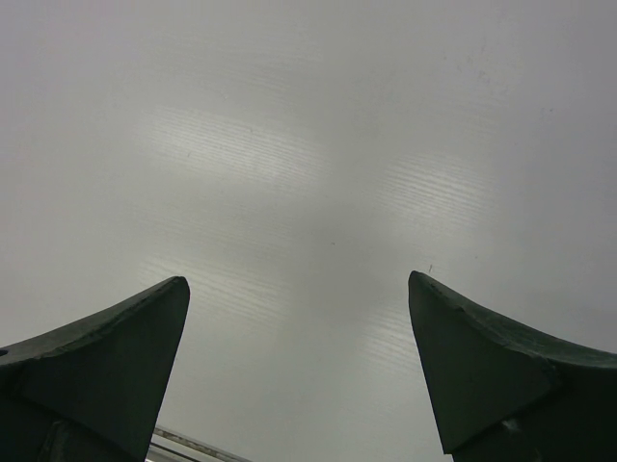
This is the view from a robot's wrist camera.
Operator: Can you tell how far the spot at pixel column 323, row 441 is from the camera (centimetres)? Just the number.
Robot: 36.6
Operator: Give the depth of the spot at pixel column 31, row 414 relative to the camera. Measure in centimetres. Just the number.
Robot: 6.7
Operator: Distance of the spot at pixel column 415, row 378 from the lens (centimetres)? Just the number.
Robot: 34.7
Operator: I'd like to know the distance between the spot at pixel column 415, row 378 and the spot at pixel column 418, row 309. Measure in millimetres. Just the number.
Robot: 243
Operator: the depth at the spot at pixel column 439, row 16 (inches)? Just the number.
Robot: 12.8
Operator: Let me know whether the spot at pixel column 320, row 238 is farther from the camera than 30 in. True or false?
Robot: false
